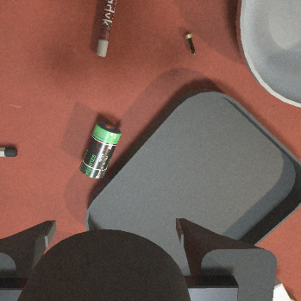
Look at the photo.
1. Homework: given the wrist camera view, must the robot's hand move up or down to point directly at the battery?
up
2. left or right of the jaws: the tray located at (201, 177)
right
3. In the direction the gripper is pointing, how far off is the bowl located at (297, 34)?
0.125 metres
